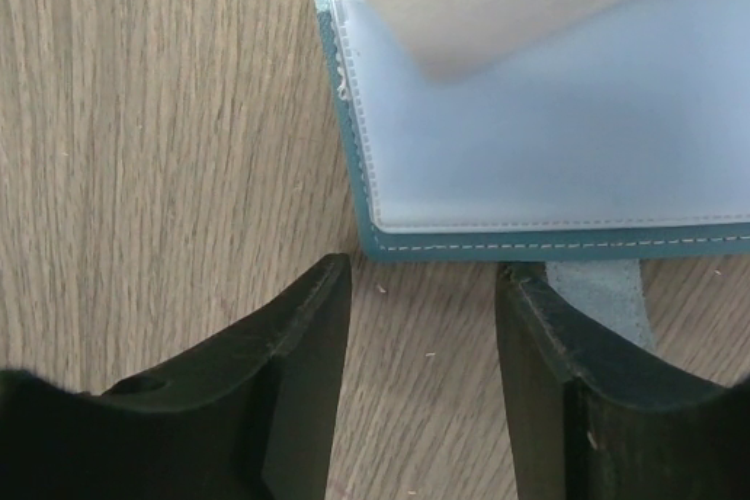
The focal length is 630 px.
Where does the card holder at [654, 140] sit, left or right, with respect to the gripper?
I'd say right.
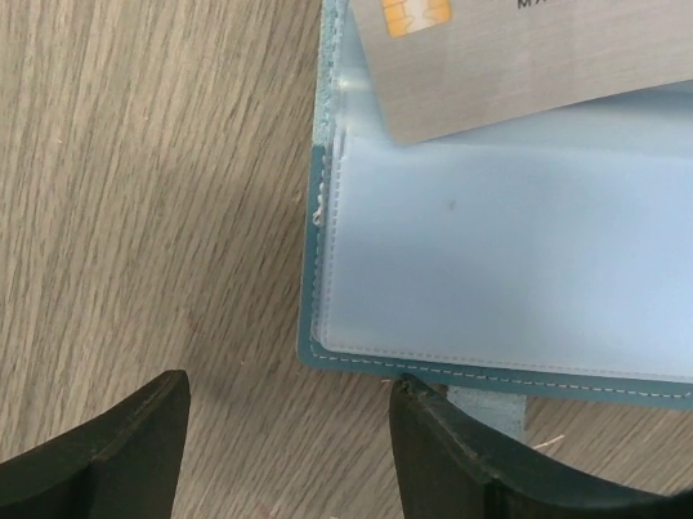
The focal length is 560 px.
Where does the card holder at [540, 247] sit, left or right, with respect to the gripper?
I'd say right.
